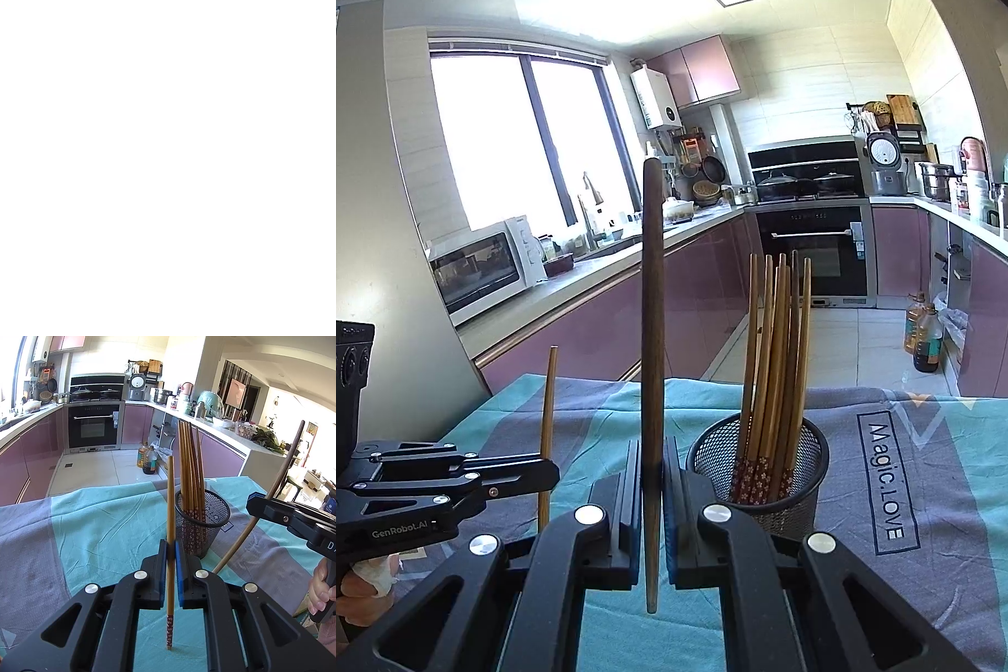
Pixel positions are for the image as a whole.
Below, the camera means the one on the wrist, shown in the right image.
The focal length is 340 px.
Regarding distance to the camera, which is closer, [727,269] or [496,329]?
[496,329]

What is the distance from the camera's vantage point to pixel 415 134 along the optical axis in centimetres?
88.4

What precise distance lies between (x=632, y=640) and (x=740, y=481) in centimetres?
14.0

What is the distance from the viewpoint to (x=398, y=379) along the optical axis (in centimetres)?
45.4

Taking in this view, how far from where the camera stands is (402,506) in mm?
94

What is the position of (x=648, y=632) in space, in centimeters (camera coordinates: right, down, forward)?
(-1.2, 20.1, 16.6)

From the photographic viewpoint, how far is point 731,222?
220.5 cm

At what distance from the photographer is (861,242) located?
2036 mm

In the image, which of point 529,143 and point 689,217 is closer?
point 529,143

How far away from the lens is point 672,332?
1488 millimetres

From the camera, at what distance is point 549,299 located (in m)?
0.891

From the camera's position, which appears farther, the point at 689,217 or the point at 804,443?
the point at 689,217

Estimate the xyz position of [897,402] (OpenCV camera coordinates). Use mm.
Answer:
(249, 65, 308)

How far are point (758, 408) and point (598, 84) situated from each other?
9.171 feet

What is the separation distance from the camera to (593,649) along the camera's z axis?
0.154 metres

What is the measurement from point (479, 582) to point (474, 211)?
166.4 centimetres

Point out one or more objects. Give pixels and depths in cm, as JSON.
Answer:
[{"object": "dark stick", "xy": [653, 316], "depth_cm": 8.5}]

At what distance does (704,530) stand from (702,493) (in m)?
0.015
